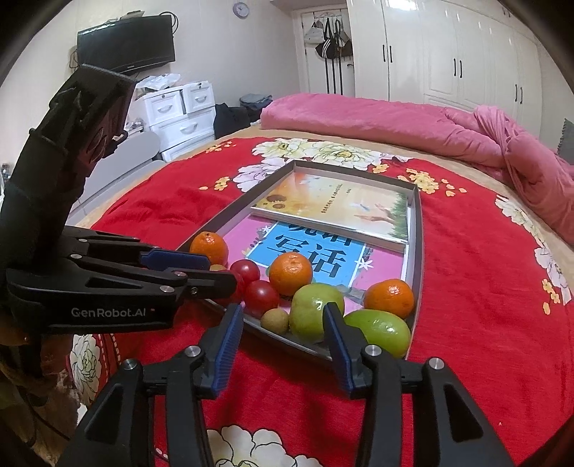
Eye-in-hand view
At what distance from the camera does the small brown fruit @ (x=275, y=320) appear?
~15.7 centimetres
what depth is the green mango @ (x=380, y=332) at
~11.4 centimetres
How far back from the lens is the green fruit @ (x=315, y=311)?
~14.1 centimetres
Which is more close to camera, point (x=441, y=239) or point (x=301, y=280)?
Point (x=301, y=280)
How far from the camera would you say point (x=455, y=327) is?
~14.6 centimetres
